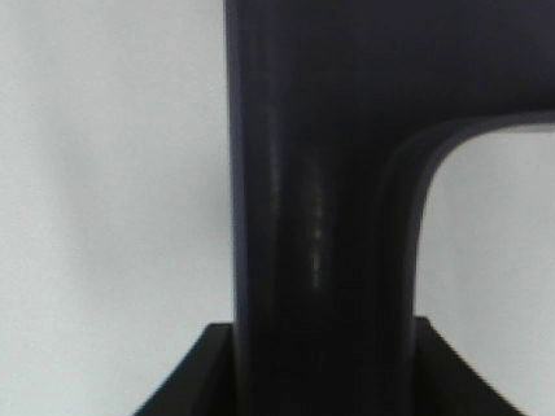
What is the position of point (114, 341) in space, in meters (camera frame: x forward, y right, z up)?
(0.192, -0.048, -0.039)

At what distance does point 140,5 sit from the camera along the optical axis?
0.165 metres

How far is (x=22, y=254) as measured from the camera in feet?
0.610

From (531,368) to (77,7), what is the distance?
0.162 meters

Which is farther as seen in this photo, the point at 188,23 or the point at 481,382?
the point at 188,23

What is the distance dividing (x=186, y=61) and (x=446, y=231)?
85mm

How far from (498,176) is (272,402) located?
0.313 ft

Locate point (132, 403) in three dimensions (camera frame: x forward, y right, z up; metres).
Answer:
(0.198, -0.043, -0.059)

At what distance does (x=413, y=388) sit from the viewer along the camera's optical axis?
10.4 cm

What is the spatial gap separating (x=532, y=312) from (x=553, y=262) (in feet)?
0.053

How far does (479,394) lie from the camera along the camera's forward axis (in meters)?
0.089

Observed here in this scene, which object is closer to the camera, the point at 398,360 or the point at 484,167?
the point at 398,360

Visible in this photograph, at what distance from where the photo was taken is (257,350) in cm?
11.2

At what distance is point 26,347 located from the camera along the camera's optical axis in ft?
0.636

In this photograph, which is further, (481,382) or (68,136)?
(68,136)

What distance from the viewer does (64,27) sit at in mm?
168

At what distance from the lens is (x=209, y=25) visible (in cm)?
16.6

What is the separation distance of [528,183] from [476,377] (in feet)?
0.307

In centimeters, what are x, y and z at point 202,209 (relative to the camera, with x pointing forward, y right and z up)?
(17.9, -2.1, 0.0)

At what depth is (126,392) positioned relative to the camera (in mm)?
196

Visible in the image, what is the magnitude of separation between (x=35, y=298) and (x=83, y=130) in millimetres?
52
